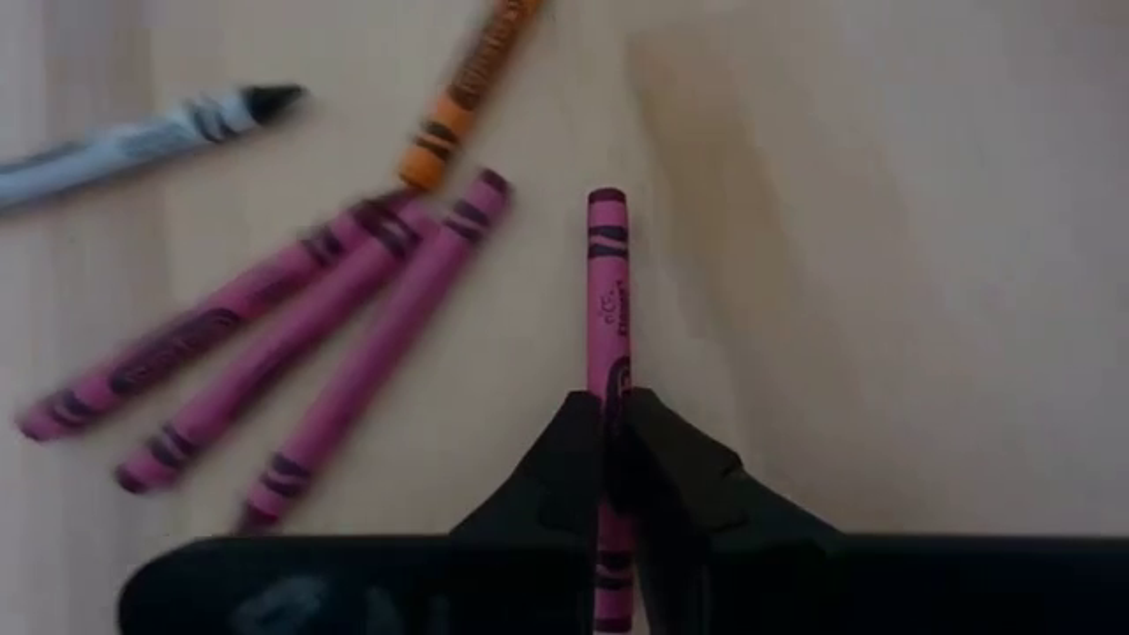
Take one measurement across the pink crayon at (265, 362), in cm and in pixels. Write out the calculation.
Real span ≈ 8.0 cm
Edge pixels: (129, 491), (428, 208)
Span in pixels = √((428 − 129)² + (491 − 208)²) = 412 px
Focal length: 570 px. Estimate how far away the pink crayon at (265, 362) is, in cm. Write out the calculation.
Distance from the camera = focal length × real span / span in pixels = 570 × 8.0 / 412 = 11.1 cm
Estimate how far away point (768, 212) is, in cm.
11.6
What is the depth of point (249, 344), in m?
0.116
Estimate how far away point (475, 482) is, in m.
0.108
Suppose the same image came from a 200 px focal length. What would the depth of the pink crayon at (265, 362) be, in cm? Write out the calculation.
Distance from the camera = focal length × real span / span in pixels = 200 × 8.0 / 412 = 3.9 cm
